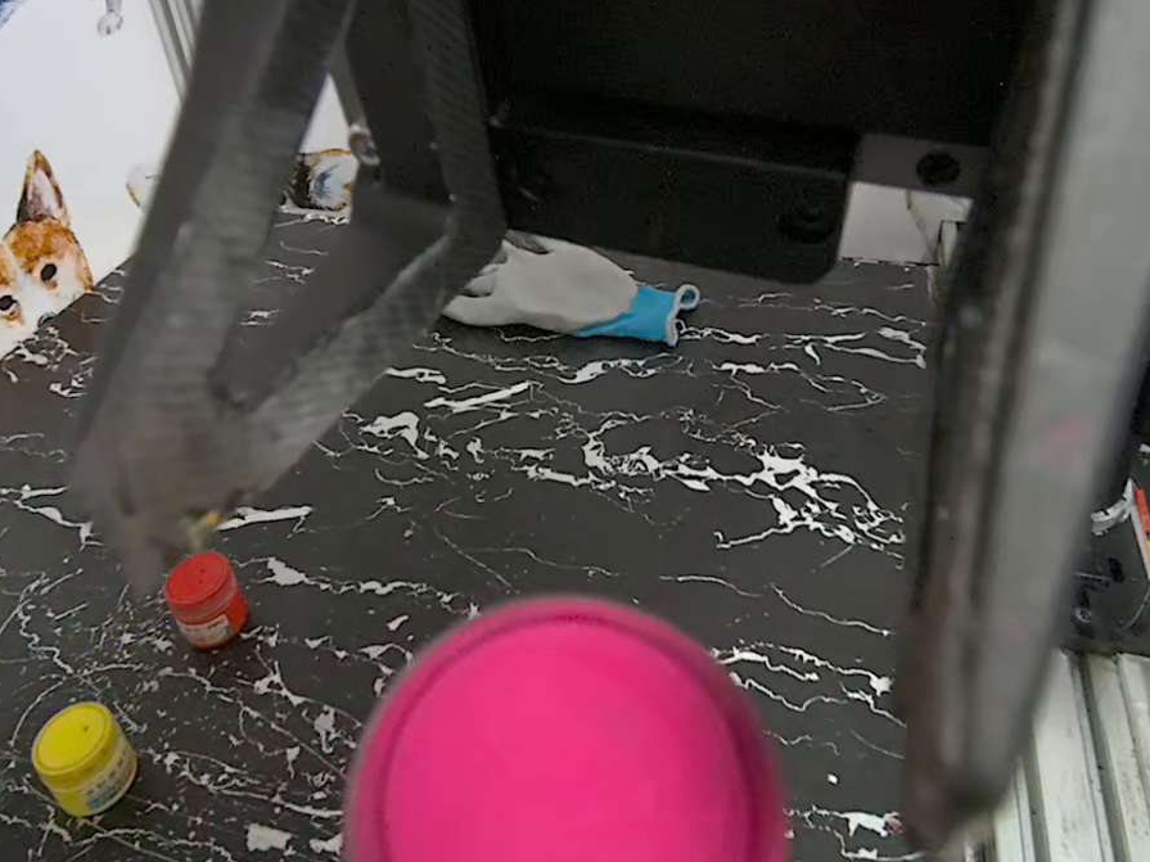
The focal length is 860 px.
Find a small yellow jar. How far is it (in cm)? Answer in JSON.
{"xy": [79, 747], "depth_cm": 37.7}
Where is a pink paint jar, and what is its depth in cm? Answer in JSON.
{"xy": [592, 752], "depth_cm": 6.7}
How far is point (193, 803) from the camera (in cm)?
38.7
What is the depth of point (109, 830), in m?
0.380
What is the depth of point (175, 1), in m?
0.835
